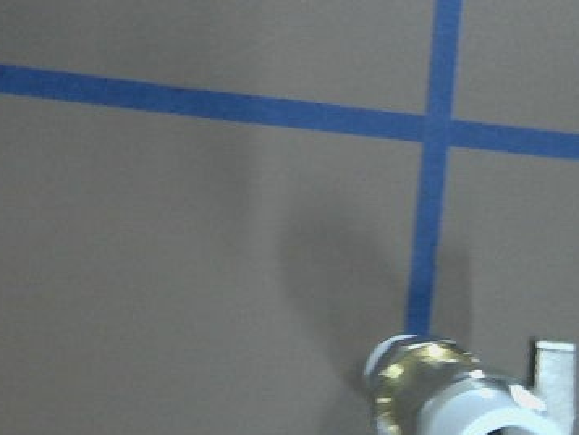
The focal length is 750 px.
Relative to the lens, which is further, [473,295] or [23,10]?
[473,295]

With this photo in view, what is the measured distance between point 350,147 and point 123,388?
0.124m

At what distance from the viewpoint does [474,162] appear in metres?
0.288

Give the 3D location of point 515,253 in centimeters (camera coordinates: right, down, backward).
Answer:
(8.8, 1.4, -29.2)

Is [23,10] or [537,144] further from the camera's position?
[537,144]

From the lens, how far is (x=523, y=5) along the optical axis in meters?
0.287

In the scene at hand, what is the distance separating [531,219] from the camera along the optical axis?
0.958 ft

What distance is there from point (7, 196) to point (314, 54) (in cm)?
12.4

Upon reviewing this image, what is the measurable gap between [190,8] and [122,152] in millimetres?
58

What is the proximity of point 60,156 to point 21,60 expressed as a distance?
0.036 metres

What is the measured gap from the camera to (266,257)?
283mm

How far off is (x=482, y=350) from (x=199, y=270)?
0.115 m

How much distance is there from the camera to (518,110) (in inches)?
11.38

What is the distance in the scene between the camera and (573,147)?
0.292 meters

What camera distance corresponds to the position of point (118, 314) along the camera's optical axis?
27.8 cm

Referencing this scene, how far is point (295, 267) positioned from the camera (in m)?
0.284

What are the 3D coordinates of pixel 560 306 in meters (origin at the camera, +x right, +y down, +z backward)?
(0.107, 0.035, -0.295)

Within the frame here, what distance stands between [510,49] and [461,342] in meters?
0.114

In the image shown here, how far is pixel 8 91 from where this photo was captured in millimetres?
271

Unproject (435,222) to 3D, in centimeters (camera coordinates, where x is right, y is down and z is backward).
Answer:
(5.6, 0.2, -28.8)
